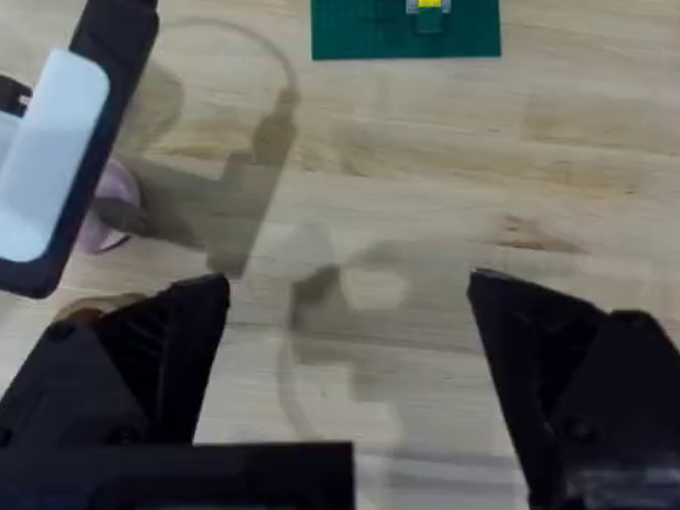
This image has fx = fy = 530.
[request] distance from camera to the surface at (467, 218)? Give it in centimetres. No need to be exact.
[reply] 44 centimetres
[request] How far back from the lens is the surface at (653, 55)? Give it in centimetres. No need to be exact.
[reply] 45 centimetres
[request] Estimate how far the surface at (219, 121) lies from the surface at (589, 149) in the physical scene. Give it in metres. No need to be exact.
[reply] 0.31 metres
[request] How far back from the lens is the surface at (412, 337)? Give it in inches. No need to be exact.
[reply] 17 inches
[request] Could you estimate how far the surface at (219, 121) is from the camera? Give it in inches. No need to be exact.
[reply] 17 inches
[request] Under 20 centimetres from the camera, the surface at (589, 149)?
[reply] No
